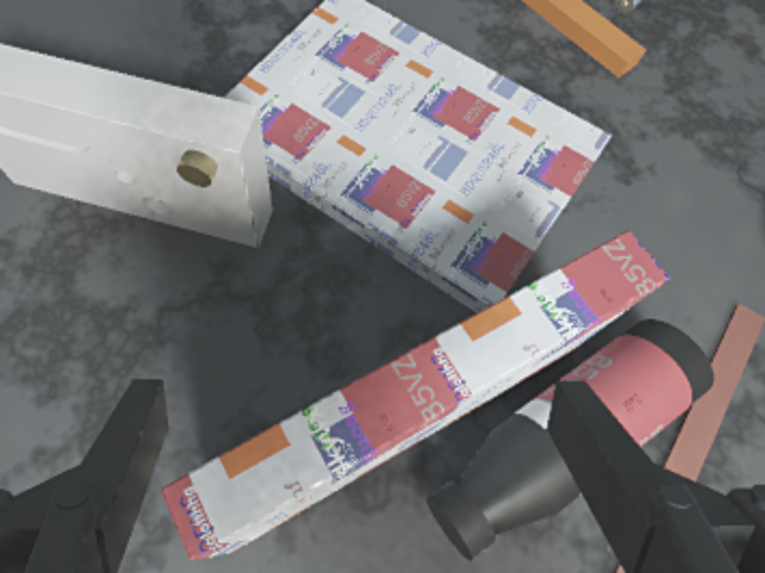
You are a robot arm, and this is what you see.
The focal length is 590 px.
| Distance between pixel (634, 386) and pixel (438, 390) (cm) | 11.4cm |
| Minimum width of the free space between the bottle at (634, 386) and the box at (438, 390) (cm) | 0.8cm |
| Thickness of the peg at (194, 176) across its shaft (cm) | 1.6cm |
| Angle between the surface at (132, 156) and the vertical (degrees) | 0 deg |
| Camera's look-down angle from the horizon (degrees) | 66 deg |
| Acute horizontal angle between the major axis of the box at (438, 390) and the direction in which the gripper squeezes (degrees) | 29 deg |
